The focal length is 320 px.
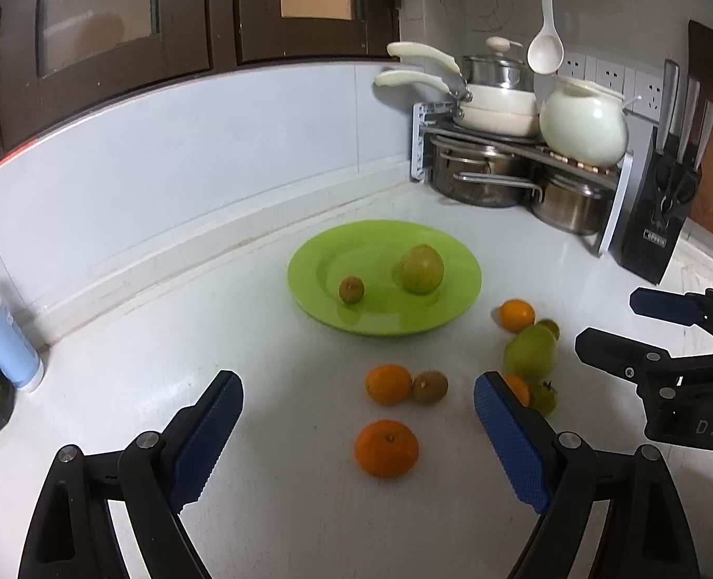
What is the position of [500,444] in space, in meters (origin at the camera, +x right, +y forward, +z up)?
(0.045, 0.084, -0.048)

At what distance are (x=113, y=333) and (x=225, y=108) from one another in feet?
1.060

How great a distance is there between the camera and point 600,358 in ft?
0.385

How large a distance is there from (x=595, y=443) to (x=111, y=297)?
0.563 metres

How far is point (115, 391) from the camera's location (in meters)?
0.247

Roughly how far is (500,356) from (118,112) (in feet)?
1.640

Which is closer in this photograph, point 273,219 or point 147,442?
point 147,442

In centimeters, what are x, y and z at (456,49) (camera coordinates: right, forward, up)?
(20.8, 50.9, 50.3)

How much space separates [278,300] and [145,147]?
0.260m

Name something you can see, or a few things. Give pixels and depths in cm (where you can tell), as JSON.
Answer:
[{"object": "black knife block", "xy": [660, 231]}, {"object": "green pear", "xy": [530, 351], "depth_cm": 22.9}, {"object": "yellow-green apple", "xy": [421, 268], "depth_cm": 32.5}, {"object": "small brown fruit", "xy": [350, 291], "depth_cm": 32.4}, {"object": "green plate", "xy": [456, 267], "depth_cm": 36.9}, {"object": "pot rack", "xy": [558, 162], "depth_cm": 38.6}]

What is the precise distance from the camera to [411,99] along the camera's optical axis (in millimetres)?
552

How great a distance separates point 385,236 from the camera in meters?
0.436

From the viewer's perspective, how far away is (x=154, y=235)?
369 mm

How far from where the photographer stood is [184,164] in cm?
35.4

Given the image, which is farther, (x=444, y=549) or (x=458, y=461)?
(x=458, y=461)

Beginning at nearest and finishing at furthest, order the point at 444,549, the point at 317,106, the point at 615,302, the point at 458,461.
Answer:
the point at 444,549, the point at 458,461, the point at 615,302, the point at 317,106

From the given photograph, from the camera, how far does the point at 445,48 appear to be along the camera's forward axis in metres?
0.508

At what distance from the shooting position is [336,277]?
373 mm
